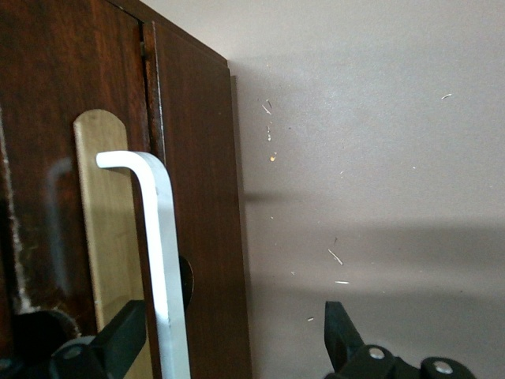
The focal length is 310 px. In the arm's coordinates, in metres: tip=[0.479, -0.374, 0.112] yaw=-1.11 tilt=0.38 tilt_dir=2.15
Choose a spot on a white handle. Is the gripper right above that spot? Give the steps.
White handle: at (161, 260)
Where the gripper would land: (293, 244)
Gap right in the picture ≈ -0.019 m
Gap up in the picture ≈ 0.036 m (measured parallel to the ground, though from here the point appears below the landing spot)
Picture right, in the arm's axes = (cos(yaw), sin(yaw)) = (cos(-1.11), sin(-1.11)) = (0.445, -0.896)
Picture up, in the arm's axes = (-sin(yaw), cos(yaw)) = (0.896, 0.445)
Move = gap right · picture right + gap up · picture up = -0.019 · (0.445, -0.896) + 0.036 · (0.896, 0.445) = (0.024, 0.033) m
Goal = tip + move = (0.479, -0.374) + (0.024, 0.033) = (0.503, -0.341) m
Length of the move = √(0.024² + 0.033²) = 0.041 m
Lined up (within 0.02 m)? 0.041 ≥ 0.02, so no
